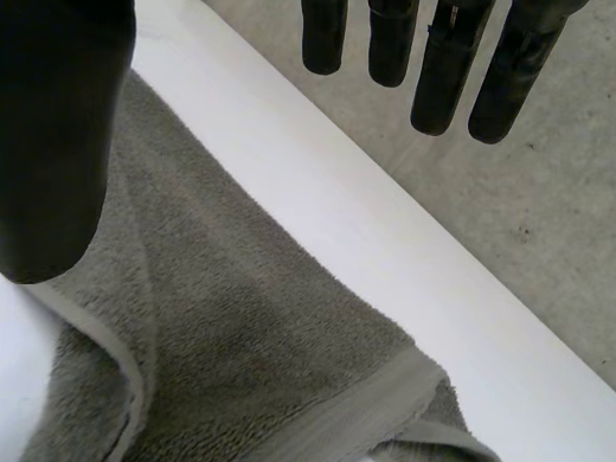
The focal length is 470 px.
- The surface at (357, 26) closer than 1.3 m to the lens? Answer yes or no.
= Yes
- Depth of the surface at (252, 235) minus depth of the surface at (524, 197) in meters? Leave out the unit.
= -0.253
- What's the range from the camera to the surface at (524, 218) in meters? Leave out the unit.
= 0.651
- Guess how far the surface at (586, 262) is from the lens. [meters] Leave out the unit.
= 0.613
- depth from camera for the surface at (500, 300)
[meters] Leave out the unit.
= 0.623
